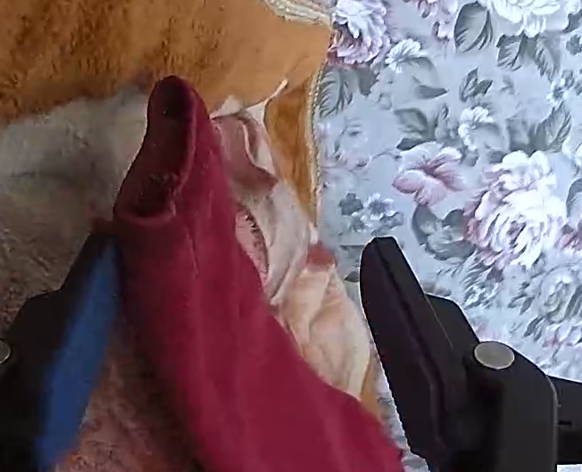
| viewer distance to the spot at pixel (303, 162) | 45.6 cm |
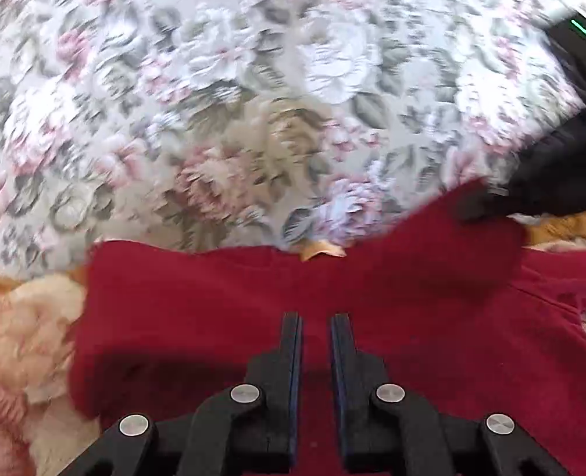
| viewer distance to the spot at pixel (551, 7) | 39.0 cm |
